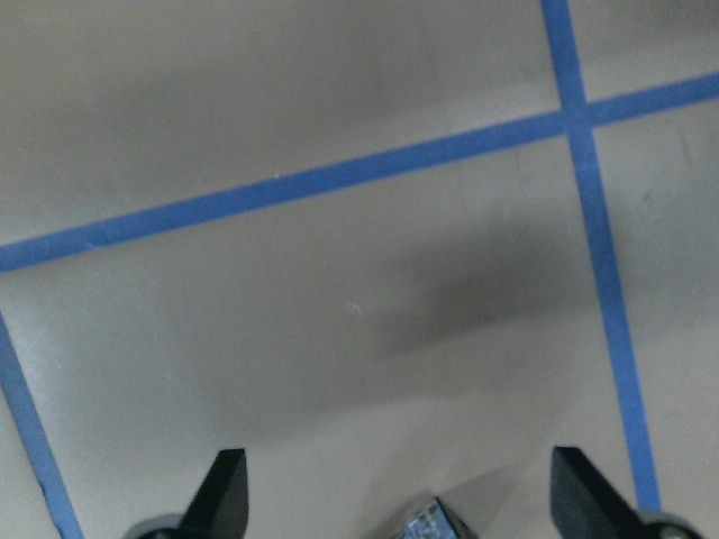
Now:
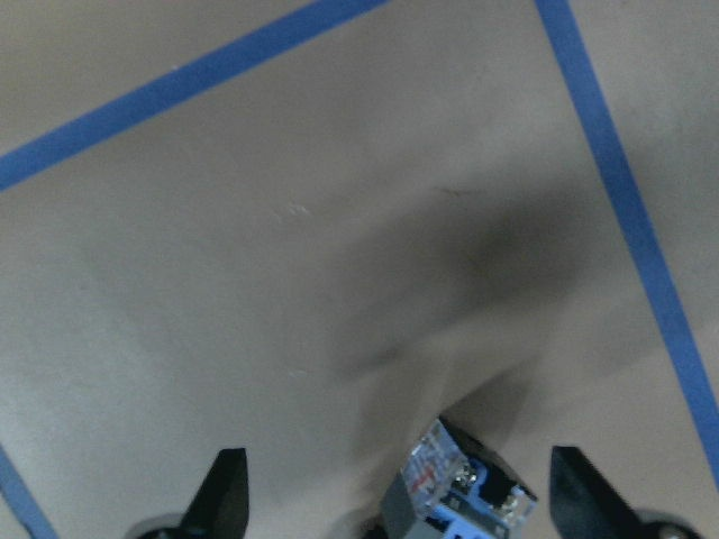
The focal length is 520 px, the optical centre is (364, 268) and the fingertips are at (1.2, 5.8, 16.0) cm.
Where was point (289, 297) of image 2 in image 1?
[331, 376]
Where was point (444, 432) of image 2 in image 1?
[439, 513]
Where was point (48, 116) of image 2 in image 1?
[163, 194]
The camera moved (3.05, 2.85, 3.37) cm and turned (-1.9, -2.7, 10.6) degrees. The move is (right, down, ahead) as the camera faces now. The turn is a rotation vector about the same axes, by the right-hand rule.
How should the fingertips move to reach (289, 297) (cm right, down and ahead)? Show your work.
Same point in image 1: (331, 376)
Lens distortion: small
Without the rotation = (331, 376) rotated by (1.9, 2.7, -10.6) degrees = (374, 360)
Shift in x = 374 - 289 = 85 px
Pixels from centre = 374 - 364 = 10 px
Depth = (focal length * move right - pixels from centre * move ahead) / shift = (520 * 3.05 - 10 * 3.37) / 85 = (1586 - 33.7) / 85 = 1552.3 / 85 = 18.3 cm
Right of the camera = (x - centre x) * depth / focal length = (289 - 364) * 18.3 / 520 = -2.6 cm
Down from the camera = (y - centre y) * depth / focal length = (297 - 268) * 18.3 / 520 = 1.0 cm
From the fingertips = (right, down, depth) - fingertips = (-2.6, 1.0, 18.3) - (1.2, 5.8, 16.0) = (-3.8, -4.8, 2.3) cm
Between the fingers? no
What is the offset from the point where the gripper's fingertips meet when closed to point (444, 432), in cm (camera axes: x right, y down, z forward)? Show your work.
Same point in image 1: (439, 513)
Lens distortion: small
Without the rotation = (439, 513) rotated by (1.9, 2.7, -10.6) degrees = (505, 475)
Shift in x = 505 - 444 = 61 px
Pixels from centre = 505 - 364 = 141 px
Depth = (focal length * move right - pixels from centre * move ahead) / shift = (520 * 3.05 - 141 * 3.37) / 61 = (1586 - 475.17) / 61 = 1110.83 / 61 = 18.2 cm
Right of the camera = (x - centre x) * depth / focal length = (444 - 364) * 18.2 / 520 = 2.8 cm
Down from the camera = (y - centre y) * depth / focal length = (432 - 268) * 18.2 / 520 = 5.7 cm
From the fingertips = (right, down, depth) - fingertips = (2.8, 5.7, 18.2) - (1.2, 5.8, 16.0) = (1.6, -0.1, 2.2) cm
Between the fingers? no
